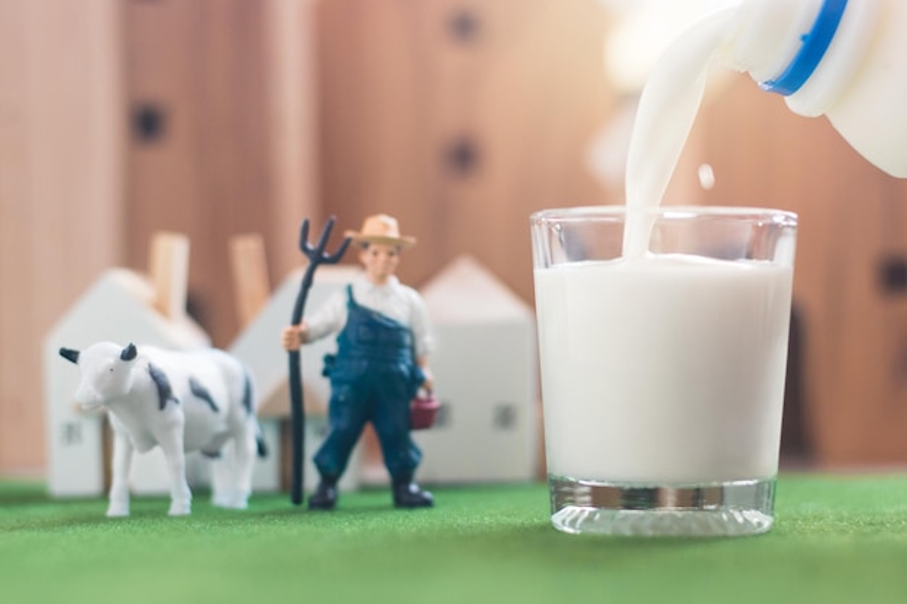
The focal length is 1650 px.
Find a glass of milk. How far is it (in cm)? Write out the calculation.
Pixel: (664, 365)
Edge pixels: (661, 533), (667, 206)
Size in pixels = sqrt((667 - 661)^2 + (533 - 206)^2) = 327 px
Physical size ≈ 8.5 cm
Distance from the camera = focal length * physical size / size in pixels = 1650 * 8.5 / 327 = 42.9 cm
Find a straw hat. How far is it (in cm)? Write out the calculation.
Pixel: (381, 232)
Edge pixels: (348, 231), (415, 238)
Size in pixels = sqrt((415 - 348)^2 + (238 - 231)^2) = 67 px
Physical size ≈ 2.1 cm
Distance from the camera = focal length * physical size / size in pixels = 1650 * 2.1 / 67 = 51.7 cm
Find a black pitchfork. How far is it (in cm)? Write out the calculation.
Pixel: (294, 355)
Edge pixels: (291, 500), (332, 216)
Size in pixels = sqrt((332 - 291)^2 + (500 - 216)^2) = 287 px
Physical size ≈ 8.9 cm
Distance from the camera = focal length * physical size / size in pixels = 1650 * 8.9 / 287 = 51.2 cm
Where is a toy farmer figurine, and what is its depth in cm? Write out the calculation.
Pixel: (373, 365)
Edge pixels: (332, 507), (378, 215)
Size in pixels = sqrt((378 - 332)^2 + (507 - 215)^2) = 296 px
Physical size ≈ 9.1 cm
Distance from the camera = focal length * physical size / size in pixels = 1650 * 9.1 / 296 = 50.7 cm
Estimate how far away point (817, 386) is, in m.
0.700
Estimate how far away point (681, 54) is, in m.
0.448
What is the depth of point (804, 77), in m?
0.437
